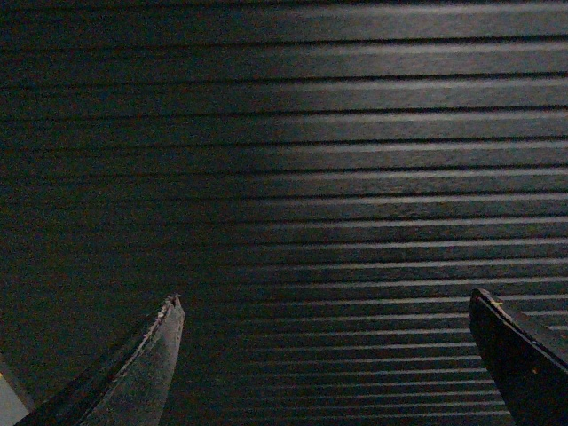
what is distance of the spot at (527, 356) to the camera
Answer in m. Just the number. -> 0.076
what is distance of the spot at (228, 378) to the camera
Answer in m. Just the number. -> 0.386
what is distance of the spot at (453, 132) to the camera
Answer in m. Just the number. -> 0.257
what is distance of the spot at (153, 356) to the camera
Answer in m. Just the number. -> 0.082
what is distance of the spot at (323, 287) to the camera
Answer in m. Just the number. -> 0.325
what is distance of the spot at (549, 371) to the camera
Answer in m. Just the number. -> 0.071
